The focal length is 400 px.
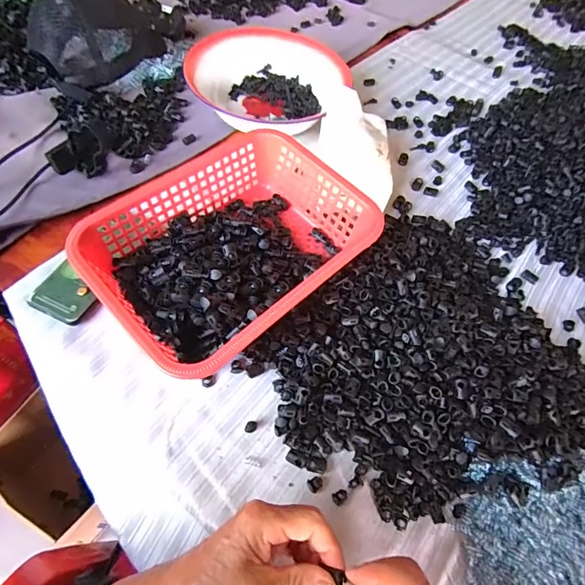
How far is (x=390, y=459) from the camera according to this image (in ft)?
1.265

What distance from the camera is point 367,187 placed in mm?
539

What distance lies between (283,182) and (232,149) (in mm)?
82

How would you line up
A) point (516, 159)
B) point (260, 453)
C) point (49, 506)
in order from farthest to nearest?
point (49, 506) → point (516, 159) → point (260, 453)

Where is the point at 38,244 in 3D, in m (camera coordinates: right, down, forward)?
(-0.317, -0.060, 0.502)

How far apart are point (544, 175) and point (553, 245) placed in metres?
0.125

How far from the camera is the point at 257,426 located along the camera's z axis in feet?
1.337

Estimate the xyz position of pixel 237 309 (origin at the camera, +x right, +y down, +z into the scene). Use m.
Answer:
(-0.056, 0.018, 0.407)

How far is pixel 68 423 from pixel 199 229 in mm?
256

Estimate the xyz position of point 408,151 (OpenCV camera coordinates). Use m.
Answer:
(0.184, -0.224, 0.637)

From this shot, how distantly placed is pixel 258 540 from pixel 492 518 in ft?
0.745

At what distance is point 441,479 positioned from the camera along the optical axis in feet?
1.253

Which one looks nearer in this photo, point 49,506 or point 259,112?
point 259,112

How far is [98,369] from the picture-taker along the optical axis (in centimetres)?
42.5

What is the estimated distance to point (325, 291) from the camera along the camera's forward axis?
474 millimetres

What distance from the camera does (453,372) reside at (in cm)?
40.3

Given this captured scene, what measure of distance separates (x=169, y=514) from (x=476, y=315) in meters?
0.392

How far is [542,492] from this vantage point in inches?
14.29

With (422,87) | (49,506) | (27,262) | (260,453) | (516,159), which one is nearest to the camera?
(260,453)

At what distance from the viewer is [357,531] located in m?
0.361

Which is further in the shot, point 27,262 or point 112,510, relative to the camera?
point 27,262

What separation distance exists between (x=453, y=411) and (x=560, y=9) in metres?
1.061
